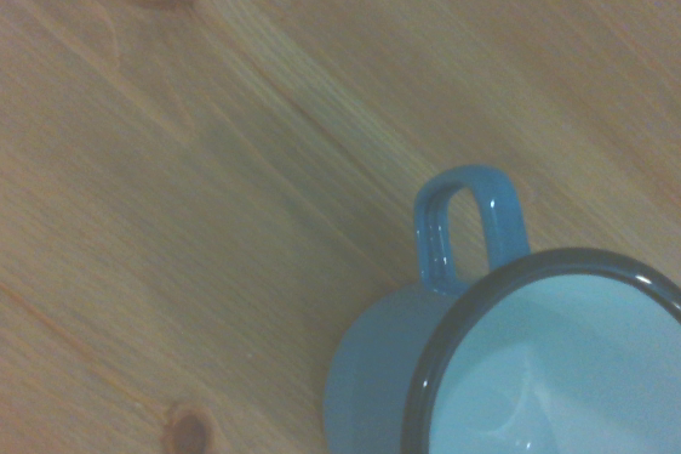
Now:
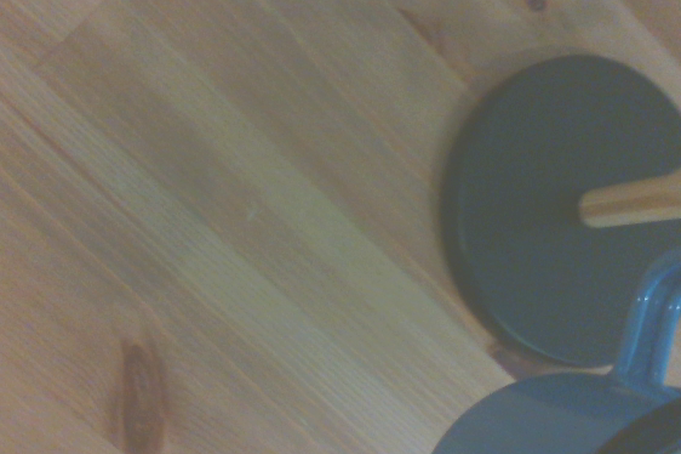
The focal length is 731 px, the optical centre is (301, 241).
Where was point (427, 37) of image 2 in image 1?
out of view
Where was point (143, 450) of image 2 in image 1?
out of view
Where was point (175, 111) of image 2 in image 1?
[437, 68]
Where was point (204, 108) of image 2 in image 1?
[469, 63]
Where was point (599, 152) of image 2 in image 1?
out of view
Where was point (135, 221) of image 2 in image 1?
[401, 206]
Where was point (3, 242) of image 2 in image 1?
[258, 238]
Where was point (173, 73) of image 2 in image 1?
[433, 22]
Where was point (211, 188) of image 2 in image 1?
[483, 161]
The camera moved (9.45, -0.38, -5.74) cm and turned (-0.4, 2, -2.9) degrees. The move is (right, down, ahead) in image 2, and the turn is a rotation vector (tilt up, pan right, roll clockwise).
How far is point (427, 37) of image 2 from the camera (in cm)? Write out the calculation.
Same point in image 1: out of view, so can't triangulate
Depth by eye ≈ 35.3 cm
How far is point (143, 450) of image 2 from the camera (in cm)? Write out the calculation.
Same point in image 1: out of view, so can't triangulate
Depth by eye ≈ 30.0 cm
